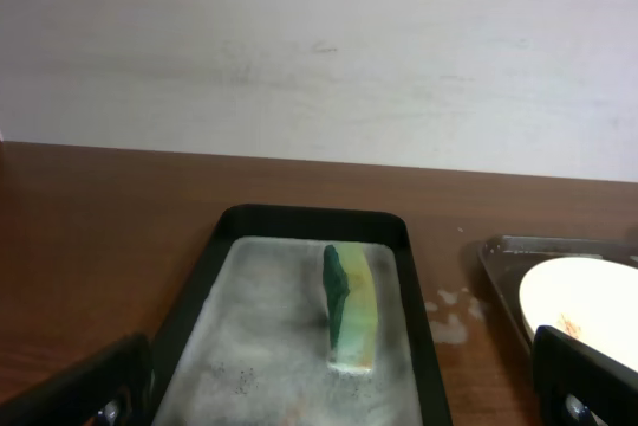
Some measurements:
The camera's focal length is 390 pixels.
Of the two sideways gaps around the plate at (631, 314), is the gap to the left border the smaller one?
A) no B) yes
A
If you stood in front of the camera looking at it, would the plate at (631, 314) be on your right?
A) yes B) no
B
